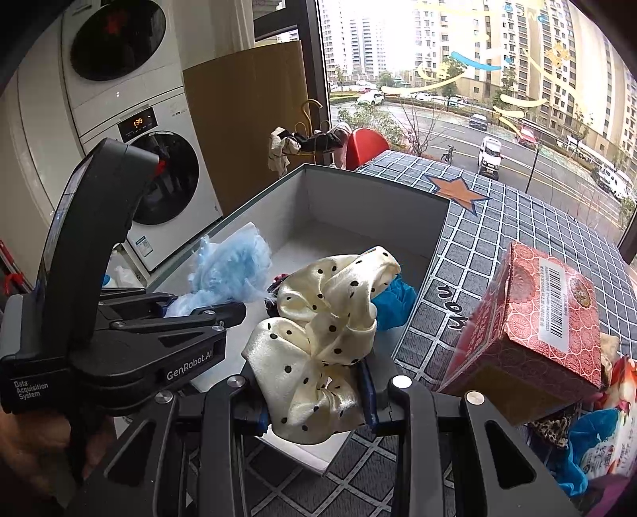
Operator: I need the actual distance from pixel x=519, y=219 to pixel x=165, y=318, not the on-screen one. A rough figure will do.
Robot: around 55 cm
Operator: depth of pixel x=295, y=404
A rough figure will do.
Robot: around 8 cm
Operator: Pixel x=295, y=404 and pixel x=199, y=401: distance? A rough figure will do.
Robot: around 4 cm
Operator: Which object lies further away from the lens, pixel x=165, y=318 or pixel x=519, y=219?
Robot: pixel x=519, y=219
Operator: Which sits in front relative to the camera, pixel x=370, y=236 or pixel x=199, y=401?
Robot: pixel x=199, y=401
Operator: I'm checking: pixel x=454, y=185 further than 23 cm from the camera?
Robot: yes
Operator: what's the real distance pixel x=370, y=236 to pixel x=188, y=262
A rough figure will do.
Robot: around 24 cm
